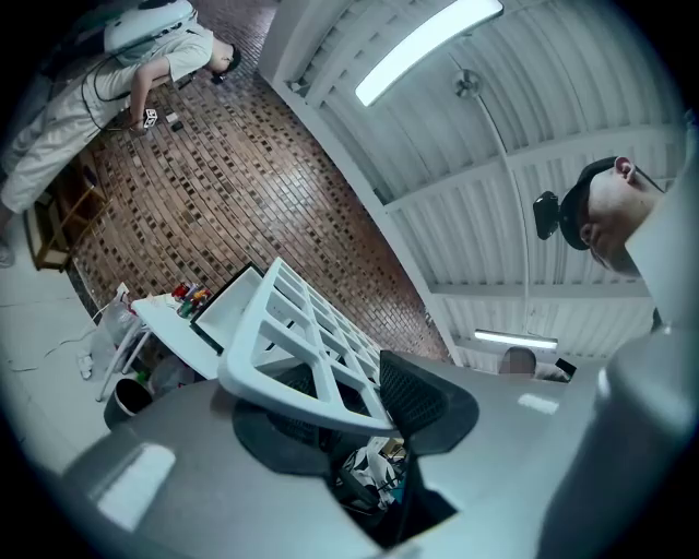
the surface at column 483, row 305-the surface at column 330, row 213 closer to camera:
The surface at column 330, row 213
the surface at column 270, row 169/the surface at column 471, row 227 closer to camera:
The surface at column 270, row 169
the surface at column 429, row 339 z-depth:
2.39 m
3D distance between the surface at column 248, row 204 and the surface at column 483, row 305:
3.12 m
distance from camera to the surface at column 248, row 204:
1.05 m
the surface at column 416, row 198 distance from viewpoint:
1.53 m
the surface at column 429, row 339 / the surface at column 270, row 169 distance:
2.96 m
straight-line distance the surface at column 416, row 198 to the surface at column 330, row 213:
0.89 m
